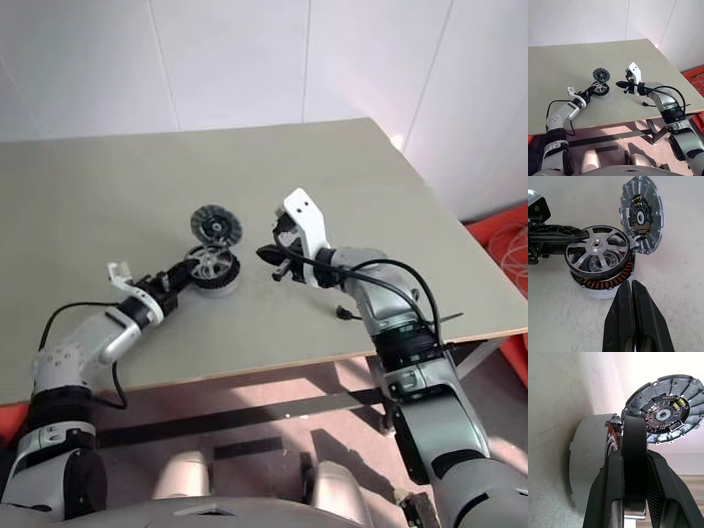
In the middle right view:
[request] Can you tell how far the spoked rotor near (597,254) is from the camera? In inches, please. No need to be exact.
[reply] I'd estimate 6 inches.
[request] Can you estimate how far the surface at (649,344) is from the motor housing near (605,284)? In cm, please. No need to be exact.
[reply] approx 11 centimeters
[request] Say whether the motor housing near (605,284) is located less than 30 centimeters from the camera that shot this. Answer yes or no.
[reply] yes
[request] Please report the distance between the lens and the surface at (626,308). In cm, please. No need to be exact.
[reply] Estimated at 7 centimeters.
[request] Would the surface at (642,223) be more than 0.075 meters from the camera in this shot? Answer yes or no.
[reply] yes
